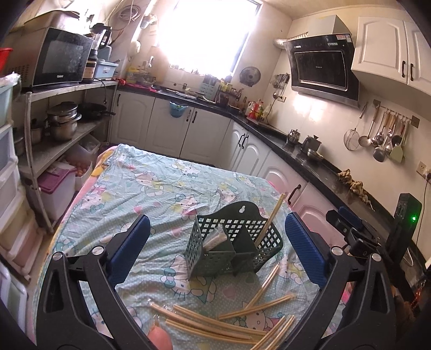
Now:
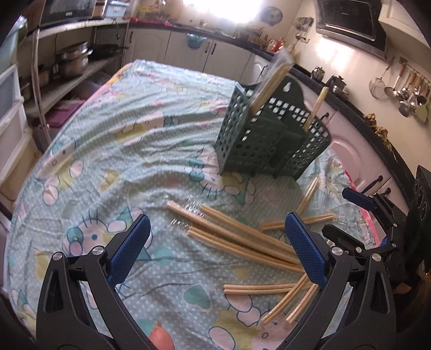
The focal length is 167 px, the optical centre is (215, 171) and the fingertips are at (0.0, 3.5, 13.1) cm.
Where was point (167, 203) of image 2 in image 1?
[150, 304]
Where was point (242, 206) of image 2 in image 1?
[204, 304]
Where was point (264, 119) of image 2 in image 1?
[216, 251]
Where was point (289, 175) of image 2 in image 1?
[248, 270]
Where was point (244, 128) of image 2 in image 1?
[201, 258]
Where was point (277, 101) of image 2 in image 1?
[233, 220]
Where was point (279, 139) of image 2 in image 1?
[232, 258]
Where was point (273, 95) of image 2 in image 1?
[229, 218]
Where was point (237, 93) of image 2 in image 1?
[196, 227]
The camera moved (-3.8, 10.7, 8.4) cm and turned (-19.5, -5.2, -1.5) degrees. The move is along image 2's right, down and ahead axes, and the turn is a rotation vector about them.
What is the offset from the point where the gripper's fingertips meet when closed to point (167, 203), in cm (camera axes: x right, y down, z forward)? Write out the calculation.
Match in image 1: (150, 304)
Lens distortion: too large to triangulate
Depth by eye ≈ 19.4 cm
Right of the camera ≈ -5.8 cm
Down from the camera ≈ 3.9 cm
From the fingertips = (right, down, depth) - fingertips = (-5.8, 3.9, 19.4) - (0.0, 3.5, 13.1) = (-5.8, 0.4, 6.3) cm
Between the fingers? no
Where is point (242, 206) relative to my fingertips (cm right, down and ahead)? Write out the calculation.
Match in image 1: (204, 304)
Lens distortion: too large to triangulate
Depth by eye ≈ 22.7 cm
Right of the camera ≈ 3.9 cm
Down from the camera ≈ 4.9 cm
From the fingertips = (right, down, depth) - fingertips = (3.9, 4.9, 22.7) - (0.0, 3.5, 13.1) = (3.9, 1.4, 9.6) cm
Between the fingers? no
